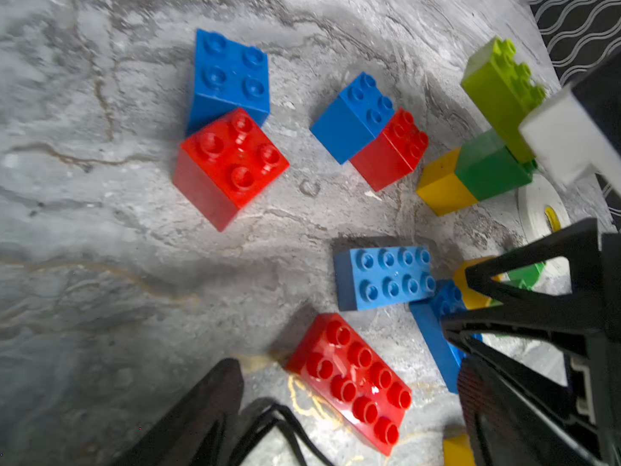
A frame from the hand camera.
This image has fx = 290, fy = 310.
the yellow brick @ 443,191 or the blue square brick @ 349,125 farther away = the yellow brick
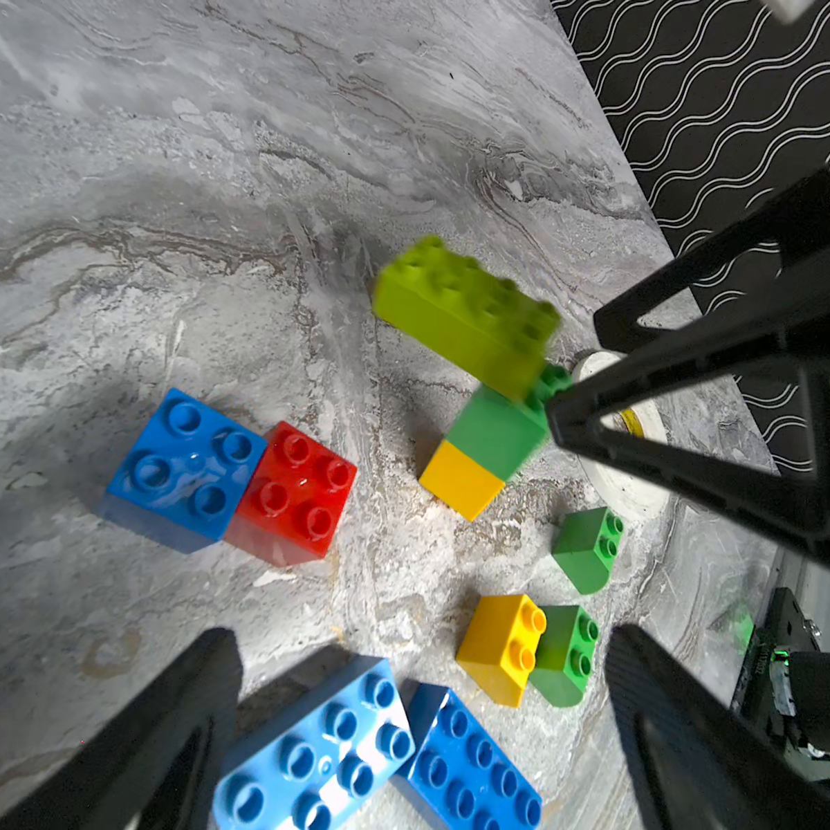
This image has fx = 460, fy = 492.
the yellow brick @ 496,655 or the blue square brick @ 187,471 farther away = the yellow brick
